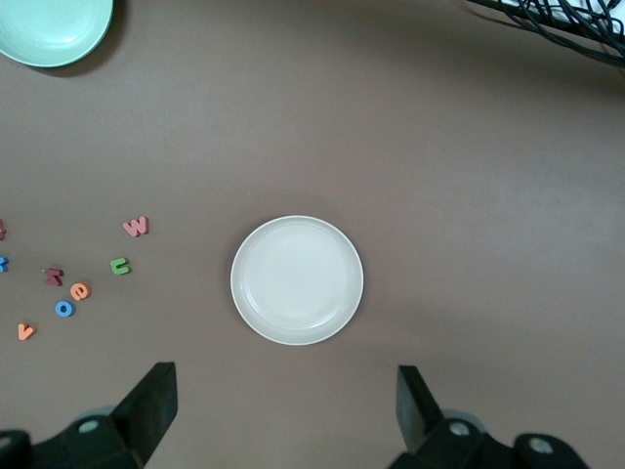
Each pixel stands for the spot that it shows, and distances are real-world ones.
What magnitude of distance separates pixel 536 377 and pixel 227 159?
60.7 centimetres

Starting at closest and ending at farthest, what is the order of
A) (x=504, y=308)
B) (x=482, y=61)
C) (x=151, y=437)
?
1. (x=151, y=437)
2. (x=482, y=61)
3. (x=504, y=308)

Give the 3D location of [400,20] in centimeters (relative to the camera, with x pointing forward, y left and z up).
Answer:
(55.5, -12.7, 32.0)

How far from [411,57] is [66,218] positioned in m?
0.577

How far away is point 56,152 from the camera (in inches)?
22.23

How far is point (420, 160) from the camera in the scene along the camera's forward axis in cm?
57.6

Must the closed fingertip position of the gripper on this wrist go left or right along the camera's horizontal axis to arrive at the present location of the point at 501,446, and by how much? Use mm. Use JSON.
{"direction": "right", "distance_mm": 63}

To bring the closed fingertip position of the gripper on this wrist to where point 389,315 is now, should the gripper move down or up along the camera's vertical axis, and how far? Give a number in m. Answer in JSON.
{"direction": "down", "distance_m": 0.066}

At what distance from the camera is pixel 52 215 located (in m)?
0.574

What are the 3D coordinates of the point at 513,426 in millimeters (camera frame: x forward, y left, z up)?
(620, -328, -315)

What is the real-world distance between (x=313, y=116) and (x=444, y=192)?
231mm

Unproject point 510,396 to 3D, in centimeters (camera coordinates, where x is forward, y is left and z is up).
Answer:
(61.5, -32.1, -26.3)

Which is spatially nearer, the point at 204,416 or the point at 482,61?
the point at 482,61

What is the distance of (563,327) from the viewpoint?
606 mm

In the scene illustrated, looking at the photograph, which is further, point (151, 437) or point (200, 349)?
point (200, 349)

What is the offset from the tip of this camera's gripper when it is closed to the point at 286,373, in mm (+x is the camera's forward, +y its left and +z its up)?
(442, 35, -161)

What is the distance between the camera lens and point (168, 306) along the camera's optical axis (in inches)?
23.33

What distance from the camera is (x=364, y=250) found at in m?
0.589

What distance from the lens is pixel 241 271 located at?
0.574 meters

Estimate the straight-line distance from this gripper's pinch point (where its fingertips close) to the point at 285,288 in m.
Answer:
0.425

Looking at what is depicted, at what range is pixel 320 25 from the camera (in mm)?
554

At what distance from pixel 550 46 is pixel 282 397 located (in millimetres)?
682

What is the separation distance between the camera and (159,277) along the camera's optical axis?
587 millimetres

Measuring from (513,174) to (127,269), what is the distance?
614mm

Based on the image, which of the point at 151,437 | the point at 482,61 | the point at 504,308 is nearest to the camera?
the point at 151,437

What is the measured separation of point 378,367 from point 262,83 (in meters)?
0.477

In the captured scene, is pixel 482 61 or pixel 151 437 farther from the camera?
pixel 482 61
